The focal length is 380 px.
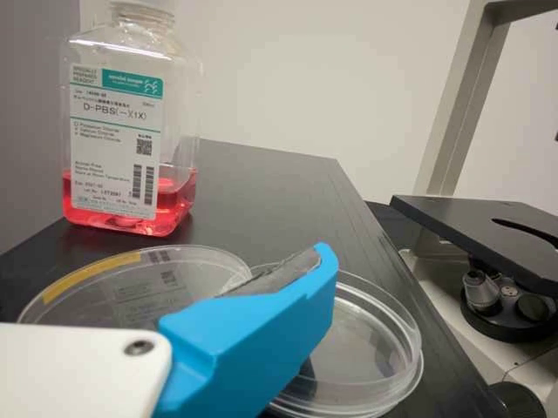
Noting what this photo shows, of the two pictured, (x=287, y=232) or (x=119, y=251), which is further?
(x=287, y=232)

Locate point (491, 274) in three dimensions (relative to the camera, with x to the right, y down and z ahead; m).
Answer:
(0.188, 0.059, 0.341)

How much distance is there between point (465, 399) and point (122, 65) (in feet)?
0.753

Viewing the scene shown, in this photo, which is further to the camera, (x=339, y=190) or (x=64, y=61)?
(x=339, y=190)

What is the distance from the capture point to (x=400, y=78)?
3.025ft

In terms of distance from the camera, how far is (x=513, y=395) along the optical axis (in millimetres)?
270

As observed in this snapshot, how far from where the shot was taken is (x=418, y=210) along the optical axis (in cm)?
34.8

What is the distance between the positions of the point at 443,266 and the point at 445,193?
8.8 cm

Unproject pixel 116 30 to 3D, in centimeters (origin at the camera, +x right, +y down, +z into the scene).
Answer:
(-9.2, -10.0, 21.6)

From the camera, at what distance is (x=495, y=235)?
1.018ft

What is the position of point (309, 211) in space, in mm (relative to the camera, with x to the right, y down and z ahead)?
(28, 3, 358)

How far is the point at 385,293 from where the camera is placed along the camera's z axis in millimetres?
189

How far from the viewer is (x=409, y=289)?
23.6 cm

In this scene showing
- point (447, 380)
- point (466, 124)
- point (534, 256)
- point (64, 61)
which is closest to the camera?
point (447, 380)

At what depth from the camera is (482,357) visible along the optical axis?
1.038 ft

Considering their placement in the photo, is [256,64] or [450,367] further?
[256,64]

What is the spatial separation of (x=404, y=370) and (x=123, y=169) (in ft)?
0.594

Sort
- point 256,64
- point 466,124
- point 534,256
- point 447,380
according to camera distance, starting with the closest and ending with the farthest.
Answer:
point 447,380 < point 534,256 < point 466,124 < point 256,64

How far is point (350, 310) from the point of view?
19.2cm

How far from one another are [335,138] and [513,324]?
0.695m

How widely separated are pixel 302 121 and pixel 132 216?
0.756 metres

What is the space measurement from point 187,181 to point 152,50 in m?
0.086

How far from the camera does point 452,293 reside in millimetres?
383
